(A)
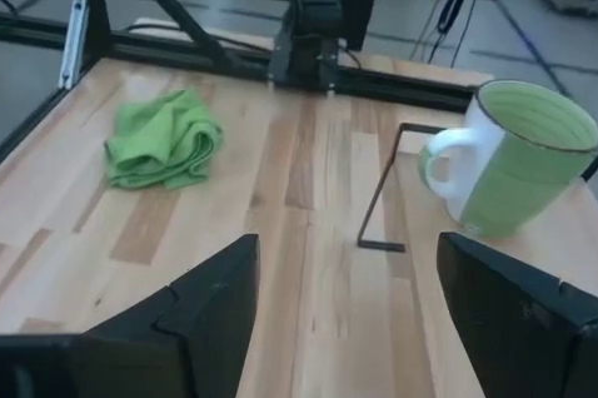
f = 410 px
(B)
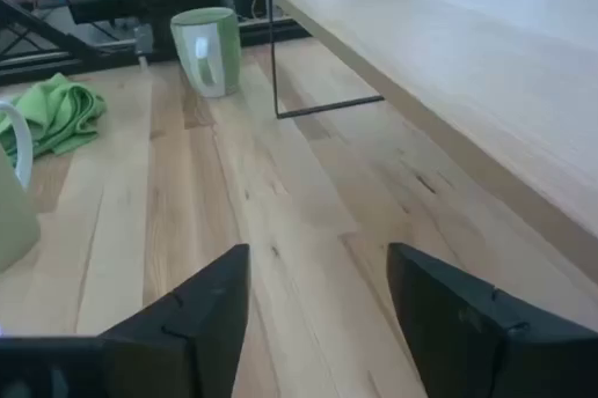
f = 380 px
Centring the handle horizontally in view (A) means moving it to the left.
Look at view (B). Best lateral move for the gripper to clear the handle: right.
